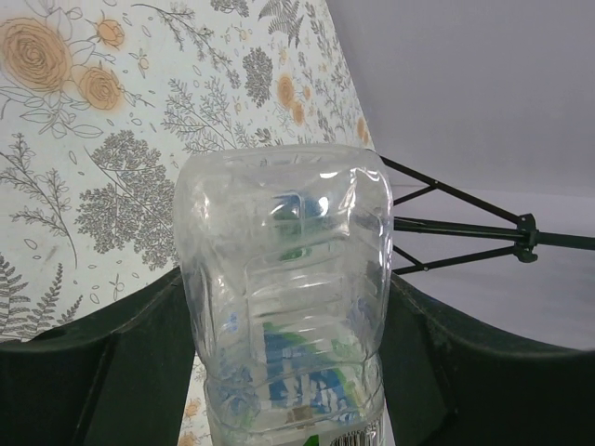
[INFO] the surface at (144, 146) distance to camera: 0.280 m
[INFO] nearer the camera, the surface at (136, 253) or the surface at (178, 398): the surface at (178, 398)
[INFO] closer one (the surface at (262, 415), the surface at (153, 34)): the surface at (262, 415)
